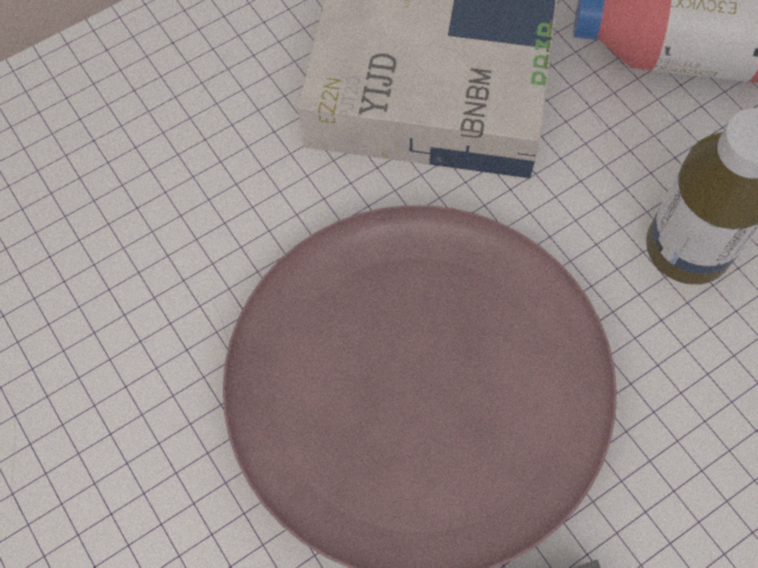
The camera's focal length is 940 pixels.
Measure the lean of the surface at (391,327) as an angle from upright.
90°
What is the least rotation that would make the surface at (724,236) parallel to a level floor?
90°
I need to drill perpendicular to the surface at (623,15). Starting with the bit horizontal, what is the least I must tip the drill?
40°
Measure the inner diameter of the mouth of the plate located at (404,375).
19.8 centimetres
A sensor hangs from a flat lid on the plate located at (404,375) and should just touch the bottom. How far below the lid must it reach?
1.6 centimetres
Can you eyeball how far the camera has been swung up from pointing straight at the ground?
24°
